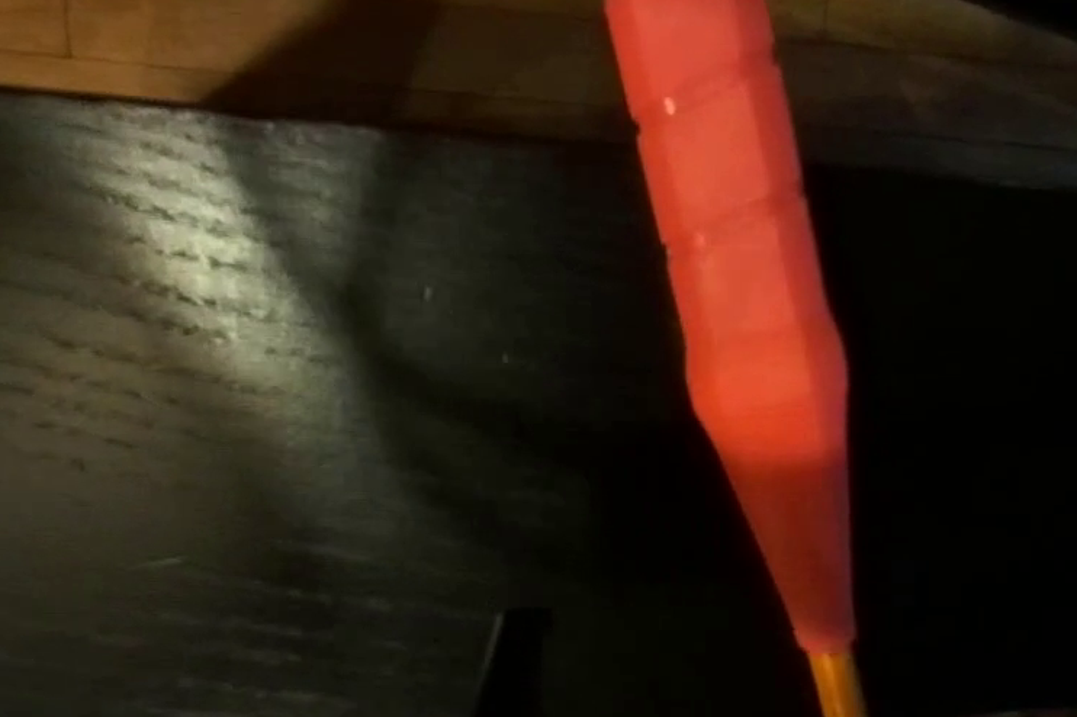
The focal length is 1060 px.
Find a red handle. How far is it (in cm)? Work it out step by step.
Location: (690, 25)
Edge pixels: (682, 324), (823, 293)
Size in the image = √((823 - 682)² + (324 - 293)²) = 144 px
Actual size ≈ 2.3 cm
Depth = focal length · actual size / size in the image = 1060 · 2.3 / 144 = 16.9 cm
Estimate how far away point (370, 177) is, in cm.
18.6
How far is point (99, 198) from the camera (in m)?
0.186
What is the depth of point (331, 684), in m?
0.215
